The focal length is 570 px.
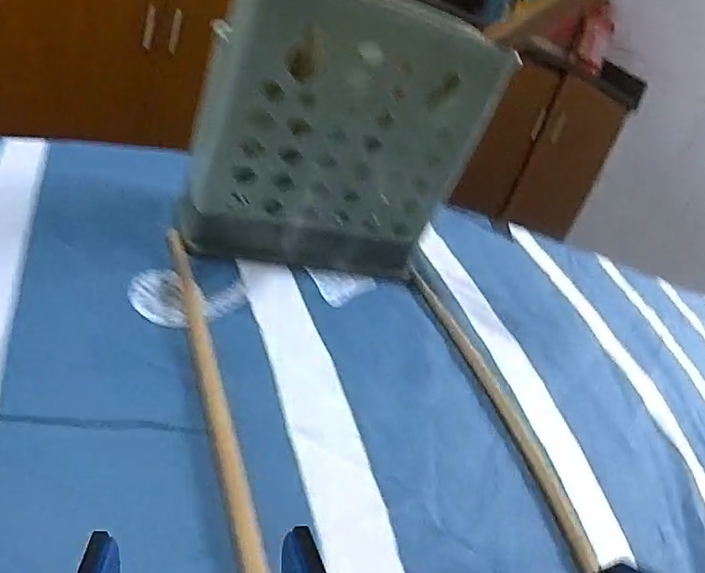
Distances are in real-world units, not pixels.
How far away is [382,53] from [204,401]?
168 mm

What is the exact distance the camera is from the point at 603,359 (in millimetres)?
373

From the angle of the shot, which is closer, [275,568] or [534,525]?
[275,568]

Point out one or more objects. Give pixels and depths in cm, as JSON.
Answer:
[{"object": "pale green perforated utensil holder", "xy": [333, 142], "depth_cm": 26.7}]

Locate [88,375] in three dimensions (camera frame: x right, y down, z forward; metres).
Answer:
(-0.094, 0.031, 0.188)

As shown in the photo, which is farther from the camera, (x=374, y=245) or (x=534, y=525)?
(x=374, y=245)

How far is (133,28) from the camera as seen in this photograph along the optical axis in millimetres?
1159

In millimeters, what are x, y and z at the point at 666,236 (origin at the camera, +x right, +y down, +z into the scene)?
(1084, -217, 1746)

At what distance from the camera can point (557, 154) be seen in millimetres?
1864

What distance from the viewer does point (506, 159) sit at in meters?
1.807

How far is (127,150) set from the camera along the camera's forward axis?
0.347 m

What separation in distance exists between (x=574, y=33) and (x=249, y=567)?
212.4 centimetres

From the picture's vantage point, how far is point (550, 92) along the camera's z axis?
1.703 m

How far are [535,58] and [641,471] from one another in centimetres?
160.5

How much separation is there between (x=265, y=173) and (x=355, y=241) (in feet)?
0.214

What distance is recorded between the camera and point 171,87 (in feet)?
4.226

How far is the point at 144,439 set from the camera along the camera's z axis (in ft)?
0.576

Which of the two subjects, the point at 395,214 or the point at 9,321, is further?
the point at 395,214
